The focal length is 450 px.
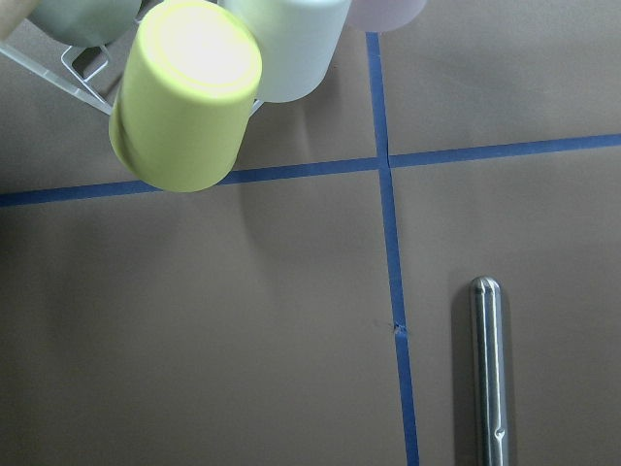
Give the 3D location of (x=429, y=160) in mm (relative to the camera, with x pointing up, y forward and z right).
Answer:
(59, 358, 94)

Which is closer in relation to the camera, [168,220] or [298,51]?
[298,51]

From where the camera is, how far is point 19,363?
1.151 feet

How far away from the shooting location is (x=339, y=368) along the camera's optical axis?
360mm

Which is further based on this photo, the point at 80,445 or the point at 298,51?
the point at 80,445

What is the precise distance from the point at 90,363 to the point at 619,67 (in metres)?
0.48

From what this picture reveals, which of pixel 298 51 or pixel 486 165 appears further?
pixel 486 165

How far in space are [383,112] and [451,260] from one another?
130mm

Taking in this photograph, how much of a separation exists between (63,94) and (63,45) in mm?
38

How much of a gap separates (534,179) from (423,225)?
0.317 ft

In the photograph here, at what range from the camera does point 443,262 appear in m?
0.36

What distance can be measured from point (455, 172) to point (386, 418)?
20.4 centimetres

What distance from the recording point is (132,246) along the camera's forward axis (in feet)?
1.15

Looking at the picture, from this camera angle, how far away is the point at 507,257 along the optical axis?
362 millimetres

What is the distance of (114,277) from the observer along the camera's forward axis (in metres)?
0.35

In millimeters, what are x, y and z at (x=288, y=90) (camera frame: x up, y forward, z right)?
(83, 257, -13)

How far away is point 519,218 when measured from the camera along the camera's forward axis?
0.36 meters

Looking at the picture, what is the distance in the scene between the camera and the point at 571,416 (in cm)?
36.7

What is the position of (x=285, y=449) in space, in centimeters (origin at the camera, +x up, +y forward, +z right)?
(-17.1, 36.0, -2.0)

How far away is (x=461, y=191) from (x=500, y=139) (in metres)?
0.05

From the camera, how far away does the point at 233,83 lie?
0.669ft
